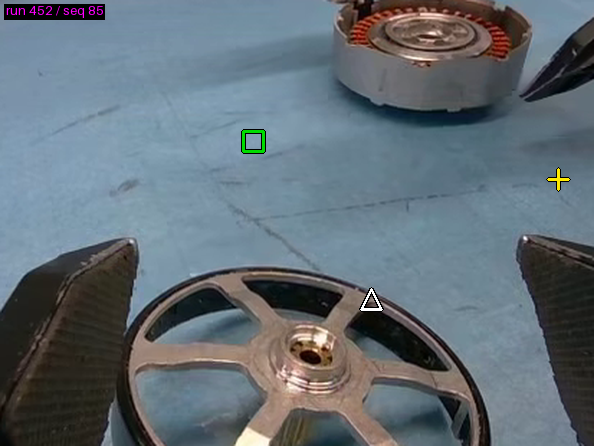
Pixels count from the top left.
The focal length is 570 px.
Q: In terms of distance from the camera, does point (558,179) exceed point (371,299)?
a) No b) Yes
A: b
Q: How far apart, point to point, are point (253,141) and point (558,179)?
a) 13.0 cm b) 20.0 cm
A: a
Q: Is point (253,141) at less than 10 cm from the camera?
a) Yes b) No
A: b
